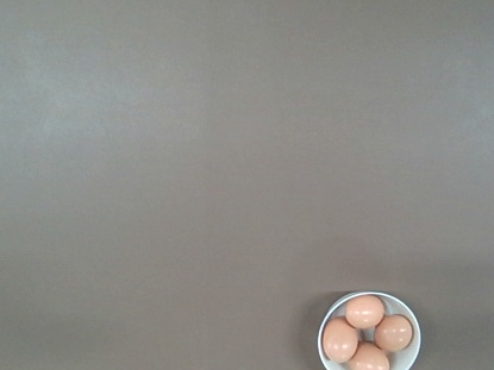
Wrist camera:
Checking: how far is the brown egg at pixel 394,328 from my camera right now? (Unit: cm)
About 53 cm

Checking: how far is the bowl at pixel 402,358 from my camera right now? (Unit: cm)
About 54 cm

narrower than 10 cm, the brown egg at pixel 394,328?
Yes

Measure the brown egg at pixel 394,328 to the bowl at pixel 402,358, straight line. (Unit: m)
About 0.04 m

